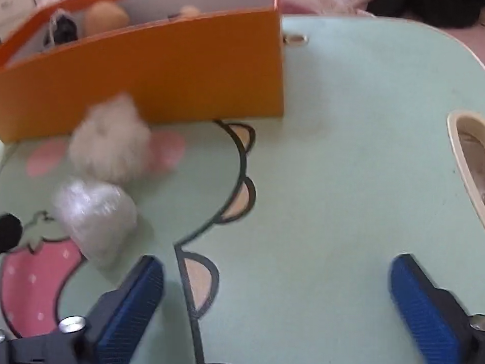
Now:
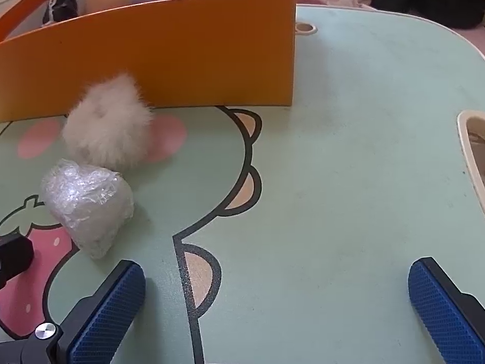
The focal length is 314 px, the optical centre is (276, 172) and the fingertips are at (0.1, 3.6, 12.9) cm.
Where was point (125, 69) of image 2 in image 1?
[124, 89]
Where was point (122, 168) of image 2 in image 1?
[125, 182]
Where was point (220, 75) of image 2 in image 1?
[213, 92]
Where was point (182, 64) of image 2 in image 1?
[176, 84]
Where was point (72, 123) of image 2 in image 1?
[76, 142]
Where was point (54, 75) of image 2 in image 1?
[58, 97]
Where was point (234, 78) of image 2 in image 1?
[226, 94]
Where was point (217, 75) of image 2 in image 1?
[210, 92]
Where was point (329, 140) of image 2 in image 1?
[321, 147]
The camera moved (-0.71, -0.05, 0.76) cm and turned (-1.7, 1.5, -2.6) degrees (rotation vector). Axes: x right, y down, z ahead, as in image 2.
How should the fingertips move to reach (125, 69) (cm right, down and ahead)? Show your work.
Match in image 1: (124, 89)
Lens distortion: too large to triangulate
Depth ≈ 14.7 cm
Right of the camera ≈ -8.1 cm
Down from the camera ≈ -5.5 cm
From the fingertips = (right, down, depth) - fingertips = (-8.1, -5.5, 14.7) - (0.1, 3.6, 12.9) = (-8.2, -9.1, 1.8) cm
Between the fingers? no
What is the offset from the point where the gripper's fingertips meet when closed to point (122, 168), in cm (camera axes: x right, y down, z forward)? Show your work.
Match in image 1: (125, 182)
Lens distortion: too large to triangulate
Depth ≈ 12.7 cm
Right of the camera ≈ -6.8 cm
Down from the camera ≈ -0.2 cm
From the fingertips = (right, down, depth) - fingertips = (-6.8, -0.2, 12.7) - (0.1, 3.6, 12.9) = (-6.9, -3.8, -0.2) cm
Between the fingers? no
